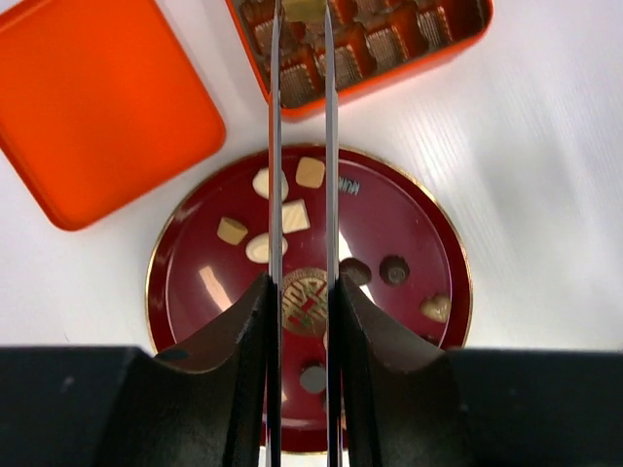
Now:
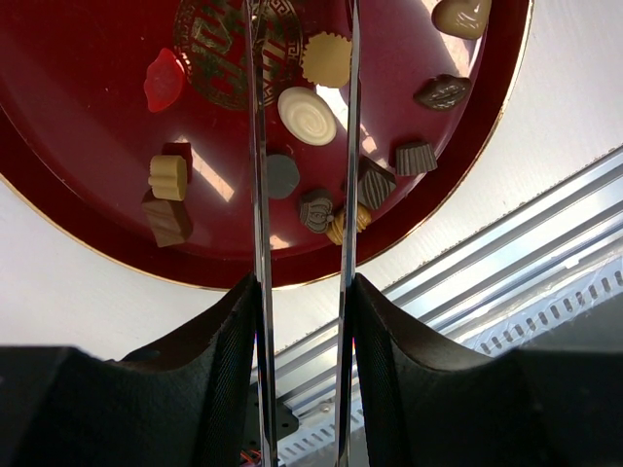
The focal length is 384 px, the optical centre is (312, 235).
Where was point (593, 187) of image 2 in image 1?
hidden
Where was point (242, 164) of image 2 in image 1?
[294, 366]
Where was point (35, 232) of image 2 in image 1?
hidden
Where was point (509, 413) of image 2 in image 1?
on the gripper
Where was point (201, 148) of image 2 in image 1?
hidden
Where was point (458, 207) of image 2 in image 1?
hidden
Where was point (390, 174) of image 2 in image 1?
hidden
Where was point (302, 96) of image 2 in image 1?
hidden
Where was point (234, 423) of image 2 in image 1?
on the gripper
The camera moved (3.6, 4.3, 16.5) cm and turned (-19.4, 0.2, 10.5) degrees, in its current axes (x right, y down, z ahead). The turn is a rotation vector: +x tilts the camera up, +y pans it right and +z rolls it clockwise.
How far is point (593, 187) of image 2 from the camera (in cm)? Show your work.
Same point in image 1: hidden, so can't triangulate
Depth ≈ 27.3 cm
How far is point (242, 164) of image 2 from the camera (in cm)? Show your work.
Same point in image 1: (294, 366)
Lens distortion: small
Corrected for the turn = (294, 366) rotated by (19.4, -0.2, -10.5) degrees = (305, 233)
Disparity in y = 233 − 164 = 69 px
Pixels from centre = 233 − 235 = -2 px
Depth = (focal length × move down − pixels from centre × move ahead) / disparity = (384 × 4.3 − (-2) × 16.5) / 69 = (1651.2 − (-33)) / 69 = 1684.2 / 69 = 24.4 cm
